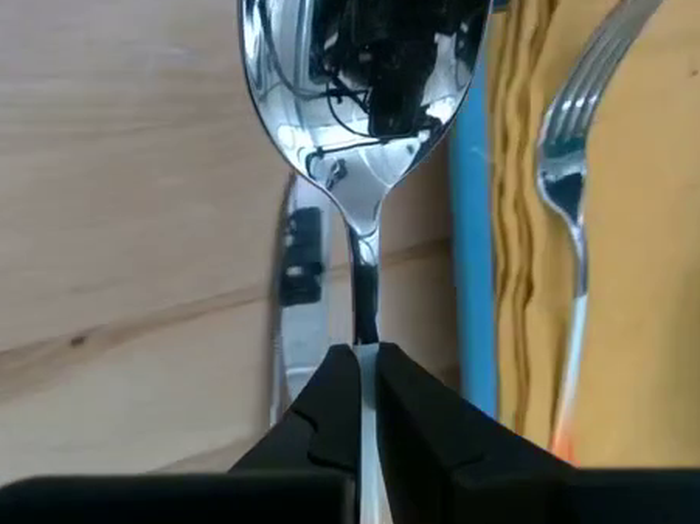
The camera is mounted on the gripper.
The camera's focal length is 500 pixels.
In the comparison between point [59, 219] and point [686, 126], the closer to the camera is point [59, 219].
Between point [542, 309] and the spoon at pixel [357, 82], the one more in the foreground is the spoon at pixel [357, 82].
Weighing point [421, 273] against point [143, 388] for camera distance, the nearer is point [143, 388].
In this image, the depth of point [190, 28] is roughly 12.1 centimetres.
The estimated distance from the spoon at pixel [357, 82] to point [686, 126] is 16.0 centimetres.
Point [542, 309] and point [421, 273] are 4.7 centimetres apart.
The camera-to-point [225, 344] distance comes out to 14.6 centimetres.
